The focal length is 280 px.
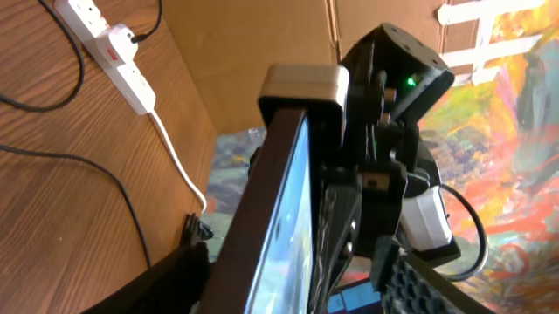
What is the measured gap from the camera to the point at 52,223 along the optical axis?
1.042ft

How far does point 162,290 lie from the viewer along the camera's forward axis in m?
0.066

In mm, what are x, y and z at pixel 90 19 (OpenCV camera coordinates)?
(-282, -205, 417)

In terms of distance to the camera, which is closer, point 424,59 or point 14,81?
point 424,59

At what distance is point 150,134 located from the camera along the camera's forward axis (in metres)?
0.557

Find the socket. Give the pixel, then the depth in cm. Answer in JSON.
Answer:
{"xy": [114, 48], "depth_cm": 42.0}

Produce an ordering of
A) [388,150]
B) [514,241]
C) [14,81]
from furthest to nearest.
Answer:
[514,241] > [14,81] > [388,150]

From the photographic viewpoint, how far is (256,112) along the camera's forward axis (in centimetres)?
94.2

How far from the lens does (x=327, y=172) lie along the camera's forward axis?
0.169 metres

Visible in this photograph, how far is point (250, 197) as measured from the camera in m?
0.082

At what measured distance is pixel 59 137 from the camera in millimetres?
352

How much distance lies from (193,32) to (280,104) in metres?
0.751

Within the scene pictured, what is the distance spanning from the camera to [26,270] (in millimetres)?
281

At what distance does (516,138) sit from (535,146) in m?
0.119

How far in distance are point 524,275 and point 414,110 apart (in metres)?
2.286

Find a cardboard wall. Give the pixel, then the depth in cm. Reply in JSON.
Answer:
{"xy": [244, 52], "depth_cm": 81.7}

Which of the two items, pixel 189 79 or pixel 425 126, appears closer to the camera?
pixel 189 79

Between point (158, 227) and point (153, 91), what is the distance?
0.289m

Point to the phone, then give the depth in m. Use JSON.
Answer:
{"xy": [275, 201], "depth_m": 0.080}

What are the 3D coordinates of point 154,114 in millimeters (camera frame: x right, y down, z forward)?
(-251, -86, 563)
